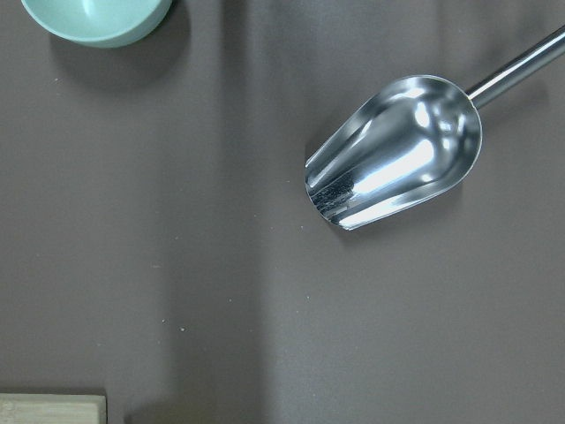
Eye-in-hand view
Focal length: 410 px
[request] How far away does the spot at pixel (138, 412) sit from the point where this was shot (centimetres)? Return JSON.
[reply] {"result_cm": 37.3}
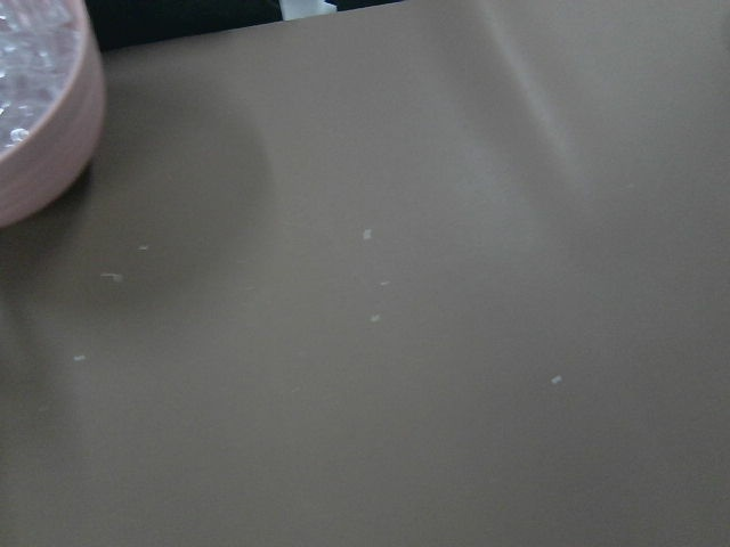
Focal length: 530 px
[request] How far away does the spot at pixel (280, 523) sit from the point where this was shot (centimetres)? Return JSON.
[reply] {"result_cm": 27.8}
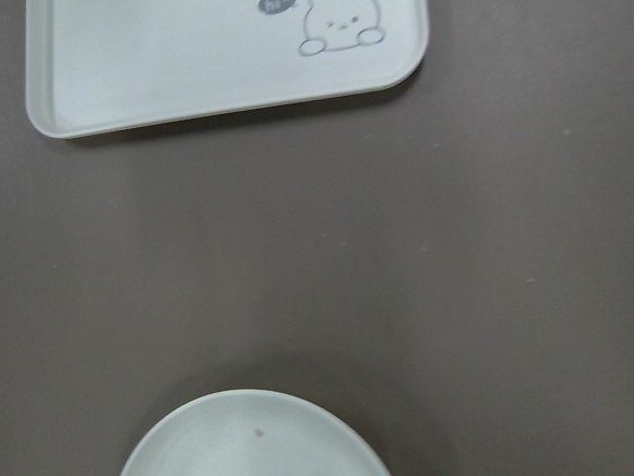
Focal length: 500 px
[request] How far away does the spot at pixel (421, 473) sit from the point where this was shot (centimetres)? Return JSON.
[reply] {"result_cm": 31.1}
